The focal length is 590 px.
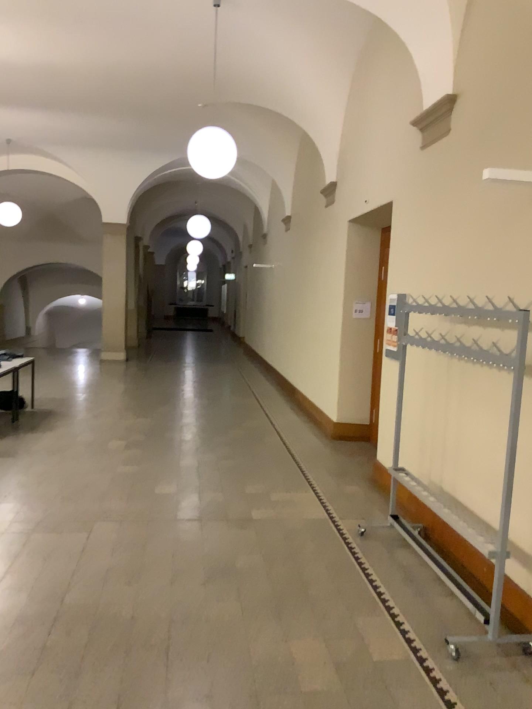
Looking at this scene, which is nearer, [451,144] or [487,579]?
[487,579]

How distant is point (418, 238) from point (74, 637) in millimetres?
3734

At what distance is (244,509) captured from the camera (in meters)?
4.71

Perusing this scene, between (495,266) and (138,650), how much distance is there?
9.54 ft

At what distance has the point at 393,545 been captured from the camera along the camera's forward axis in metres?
4.18

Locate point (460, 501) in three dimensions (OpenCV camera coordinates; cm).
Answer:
(128, 102, 386)

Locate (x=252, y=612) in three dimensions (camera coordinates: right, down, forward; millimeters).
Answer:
(-71, 1469, 3250)

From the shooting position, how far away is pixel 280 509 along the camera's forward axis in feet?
15.5

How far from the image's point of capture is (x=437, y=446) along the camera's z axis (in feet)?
14.4

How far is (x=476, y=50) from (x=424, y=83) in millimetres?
660

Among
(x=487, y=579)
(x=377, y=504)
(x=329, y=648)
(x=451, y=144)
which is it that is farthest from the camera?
(x=377, y=504)

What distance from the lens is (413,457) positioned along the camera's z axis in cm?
449

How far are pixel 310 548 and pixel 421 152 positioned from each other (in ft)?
10.5

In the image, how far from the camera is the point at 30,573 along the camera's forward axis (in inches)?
139

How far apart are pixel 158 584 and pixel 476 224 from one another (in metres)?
3.01

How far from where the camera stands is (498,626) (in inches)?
118

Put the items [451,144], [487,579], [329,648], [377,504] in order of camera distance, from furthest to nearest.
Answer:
[377,504]
[451,144]
[487,579]
[329,648]

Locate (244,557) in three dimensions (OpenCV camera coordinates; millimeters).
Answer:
(-140, 1399, 3914)

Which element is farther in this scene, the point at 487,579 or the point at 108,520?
the point at 108,520

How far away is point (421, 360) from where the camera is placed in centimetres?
437

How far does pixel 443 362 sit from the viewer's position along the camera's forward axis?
4.27 meters

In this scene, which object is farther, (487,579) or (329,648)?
(487,579)

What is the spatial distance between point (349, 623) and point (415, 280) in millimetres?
2765
